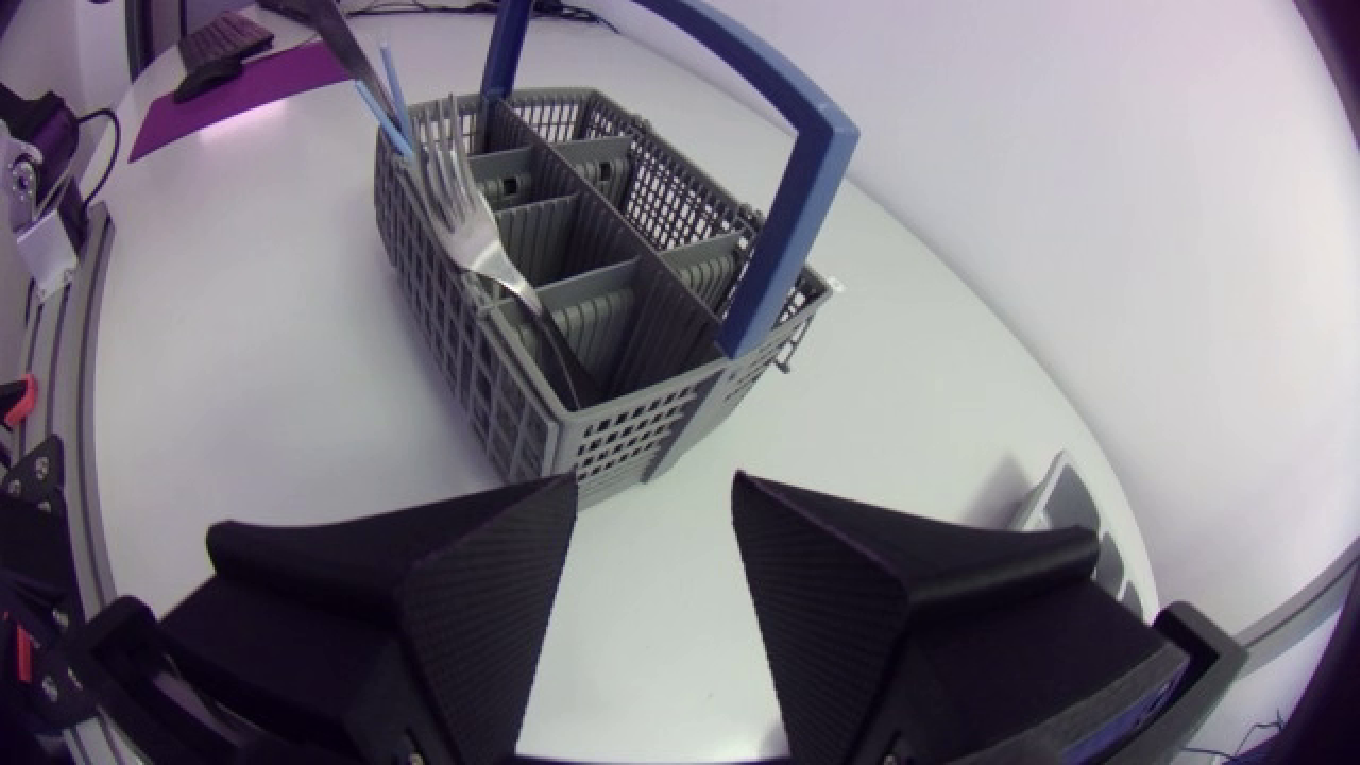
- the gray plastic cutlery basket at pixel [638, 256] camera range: 20.1 centimeters
